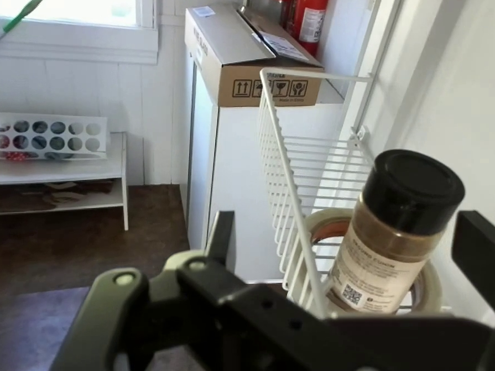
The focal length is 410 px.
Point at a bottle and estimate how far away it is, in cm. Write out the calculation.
Location: (389, 238)
Endpoints: (351, 217), (431, 251)
Size in the image = √((431 − 351)² + (251 − 217)²) = 87 px
Actual size ≈ 4.3 cm
Distance from the camera = focal length × actual size ÷ size in the image = 410 × 4.3 ÷ 87 = 20.3 cm
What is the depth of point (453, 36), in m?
0.30
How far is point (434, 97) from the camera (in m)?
0.32
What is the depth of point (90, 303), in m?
0.10
